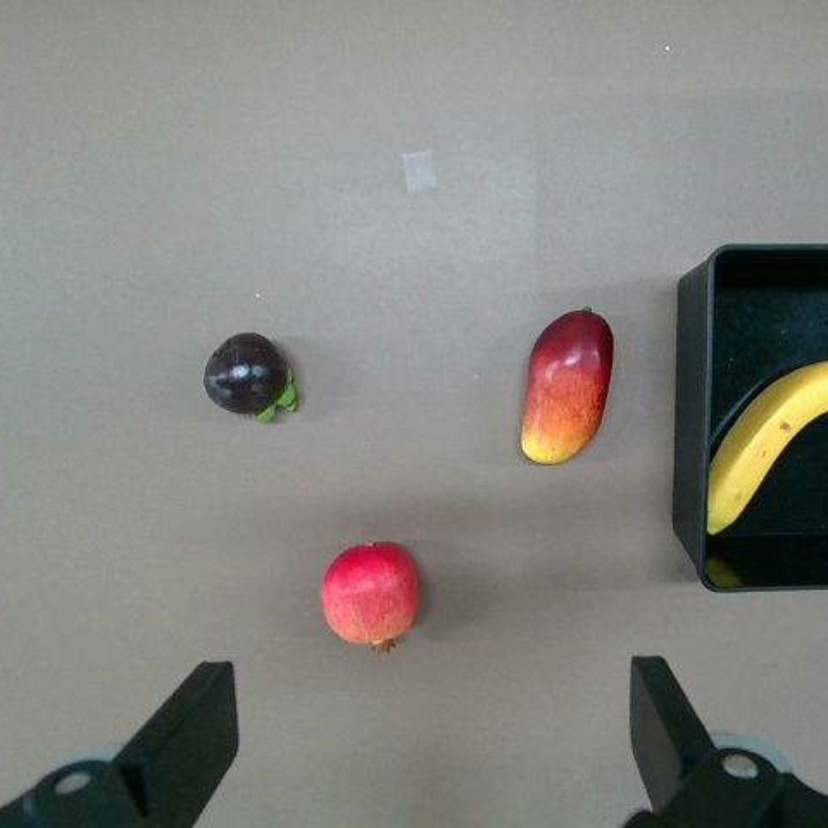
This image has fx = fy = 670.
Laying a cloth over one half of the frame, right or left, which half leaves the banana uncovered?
left
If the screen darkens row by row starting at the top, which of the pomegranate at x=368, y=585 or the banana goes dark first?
the banana
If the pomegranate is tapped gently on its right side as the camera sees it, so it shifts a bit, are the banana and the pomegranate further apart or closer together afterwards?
further apart
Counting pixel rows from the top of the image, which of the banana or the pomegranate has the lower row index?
the banana
